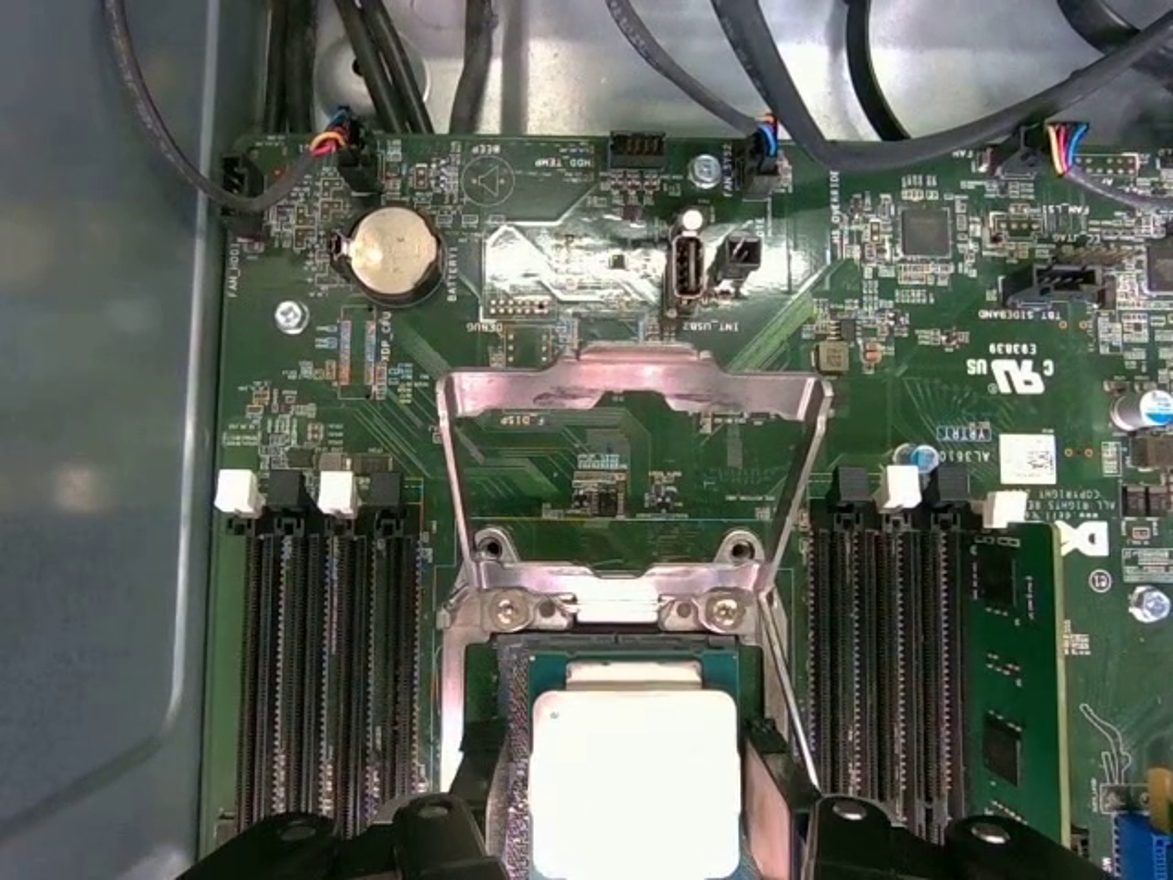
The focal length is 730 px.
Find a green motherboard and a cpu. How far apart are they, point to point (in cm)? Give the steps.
Green motherboard: at (605, 241), depth: about 16.8 cm
Cpu: at (633, 772), depth: about 13.6 cm
Difference in the image plane: about 10.9 cm
Depth difference = 16.8 - 13.6 = 3.2 cm
Straight-line distance = sqrt(difference in the image plane^2 + depth difference^2) = sqrt(10.9^2 + 3.2^2) = 11.4 cm
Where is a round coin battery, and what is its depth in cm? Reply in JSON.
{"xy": [389, 250], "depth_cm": 16.1}
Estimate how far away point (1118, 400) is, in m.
0.165
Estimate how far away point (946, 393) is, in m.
0.166
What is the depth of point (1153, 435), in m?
0.165
